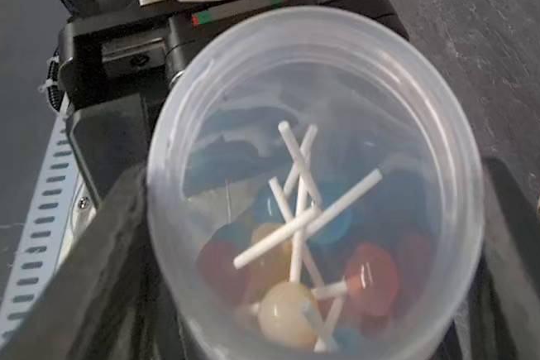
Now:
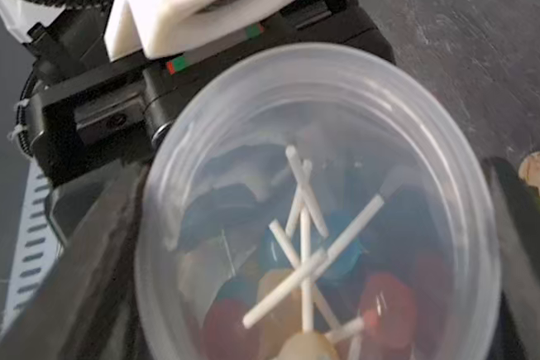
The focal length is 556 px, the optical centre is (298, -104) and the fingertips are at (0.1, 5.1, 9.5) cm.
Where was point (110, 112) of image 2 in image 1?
[134, 52]
